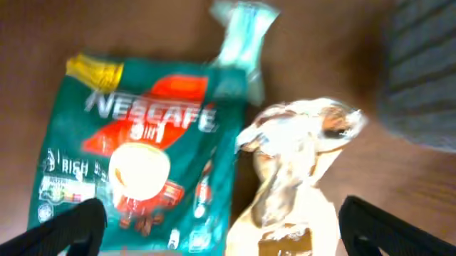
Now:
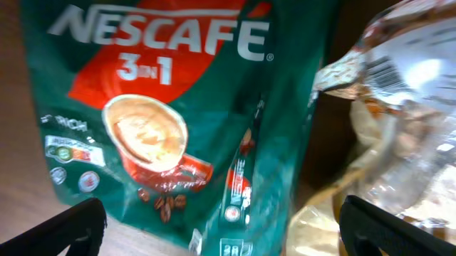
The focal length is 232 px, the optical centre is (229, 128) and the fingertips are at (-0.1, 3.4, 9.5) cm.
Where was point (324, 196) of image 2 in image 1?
[246, 212]
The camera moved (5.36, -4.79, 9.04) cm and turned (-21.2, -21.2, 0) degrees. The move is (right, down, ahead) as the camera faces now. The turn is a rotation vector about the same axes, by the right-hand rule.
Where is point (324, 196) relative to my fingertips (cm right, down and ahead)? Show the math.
Same point in image 1: (246, 212)
Lens distortion: small
With the camera's turn undone = (246, 212) rotated by (21.2, 21.2, 0) degrees = (336, 125)
Shift in y = 125 - 196 = -71 px
Pixels from centre = 125 - 128 = -3 px
Depth = (focal length * move down - pixels from centre * move ahead) / shift = (232 * (-4.79) - (-3) * 9.04) / (-71) = (-1111.28 - (-27.12)) / (-71) = -1084.16 / (-71) = 15.3 cm
Right of the camera = (x - centre x) * depth / focal length = (324 - 229) * 15.3 / 232 = 6.3 cm
Down from the camera = (y - centre y) * depth / focal length = (196 - 128) * 15.3 / 232 = 4.5 cm
From the fingertips = (right, down, depth) - fingertips = (6.3, 4.5, 15.3) - (-0.1, 3.4, 9.5) = (6.4, 1.1, 5.8) cm
Between the fingers? no
